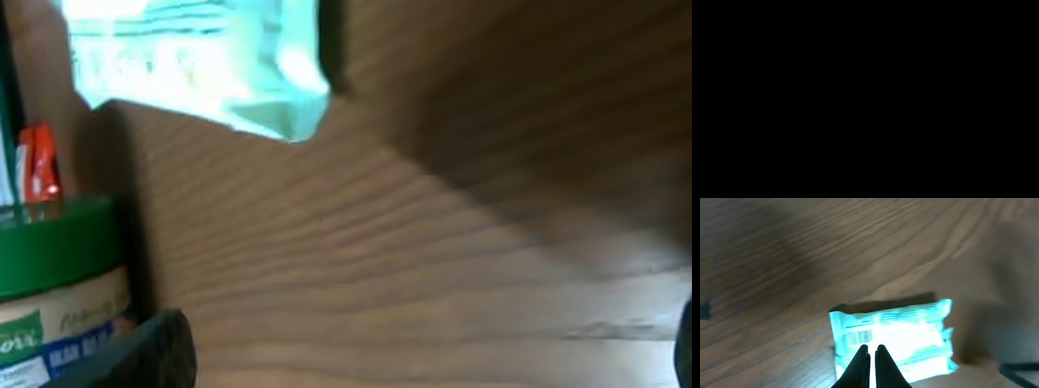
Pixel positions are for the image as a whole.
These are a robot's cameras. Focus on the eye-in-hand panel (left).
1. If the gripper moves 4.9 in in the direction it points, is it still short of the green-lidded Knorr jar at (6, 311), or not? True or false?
False.
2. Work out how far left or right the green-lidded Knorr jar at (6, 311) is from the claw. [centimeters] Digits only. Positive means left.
+13.6
